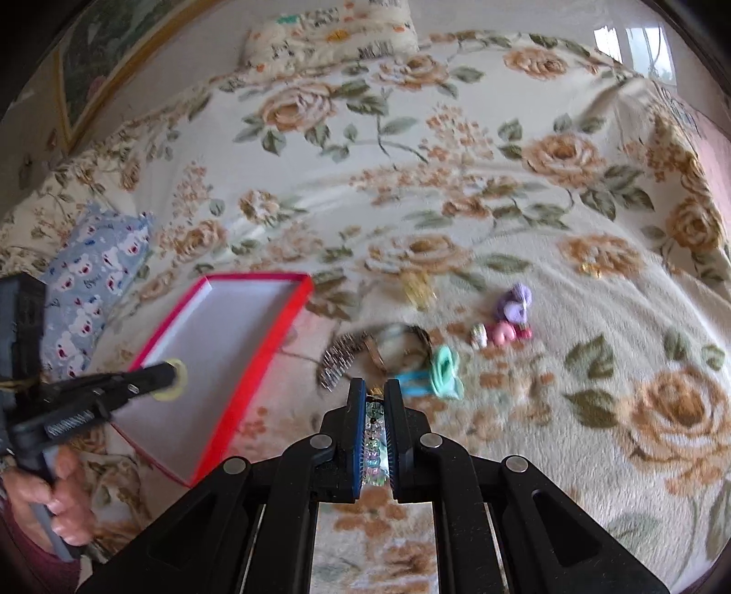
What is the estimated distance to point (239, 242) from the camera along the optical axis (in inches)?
21.64

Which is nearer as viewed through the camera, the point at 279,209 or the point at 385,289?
the point at 385,289

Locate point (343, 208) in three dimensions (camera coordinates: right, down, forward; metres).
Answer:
(-0.055, -0.207, 0.531)

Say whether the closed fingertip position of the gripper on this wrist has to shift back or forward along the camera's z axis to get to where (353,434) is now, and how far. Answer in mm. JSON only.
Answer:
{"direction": "back", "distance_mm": 47}

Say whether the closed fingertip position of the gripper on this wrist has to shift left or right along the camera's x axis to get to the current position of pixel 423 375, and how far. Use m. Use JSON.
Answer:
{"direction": "right", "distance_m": 0.043}

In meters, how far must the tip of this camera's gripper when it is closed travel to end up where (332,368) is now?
0.145

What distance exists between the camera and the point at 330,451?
0.075 m

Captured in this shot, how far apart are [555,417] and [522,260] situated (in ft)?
0.696

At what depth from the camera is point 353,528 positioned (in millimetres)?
142

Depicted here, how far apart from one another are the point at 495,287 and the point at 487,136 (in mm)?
380

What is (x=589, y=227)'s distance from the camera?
0.344 m

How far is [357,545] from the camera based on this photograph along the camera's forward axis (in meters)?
0.132

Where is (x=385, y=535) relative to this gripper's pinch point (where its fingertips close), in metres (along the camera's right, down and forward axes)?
(0.008, 0.102, 0.006)

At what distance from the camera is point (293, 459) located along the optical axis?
0.229ft

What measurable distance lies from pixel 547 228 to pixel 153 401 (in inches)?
23.99

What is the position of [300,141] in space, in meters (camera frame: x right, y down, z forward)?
(-0.150, -0.366, 0.509)

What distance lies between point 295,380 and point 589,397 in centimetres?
26.7

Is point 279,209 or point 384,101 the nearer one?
point 384,101

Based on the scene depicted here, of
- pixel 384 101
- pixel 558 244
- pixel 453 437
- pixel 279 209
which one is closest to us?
pixel 453 437

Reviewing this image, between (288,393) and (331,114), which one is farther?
(331,114)

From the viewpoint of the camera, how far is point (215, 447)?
195 millimetres

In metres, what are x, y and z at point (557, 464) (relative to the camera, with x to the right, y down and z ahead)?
(0.127, 0.103, 0.141)

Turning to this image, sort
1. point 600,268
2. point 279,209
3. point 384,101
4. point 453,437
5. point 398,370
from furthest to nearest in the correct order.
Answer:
point 279,209 → point 384,101 → point 600,268 → point 398,370 → point 453,437

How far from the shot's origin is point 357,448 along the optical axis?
0.253 feet

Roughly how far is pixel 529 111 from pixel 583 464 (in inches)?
24.44

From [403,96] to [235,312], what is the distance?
1.703 ft

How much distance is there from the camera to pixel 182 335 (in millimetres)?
350
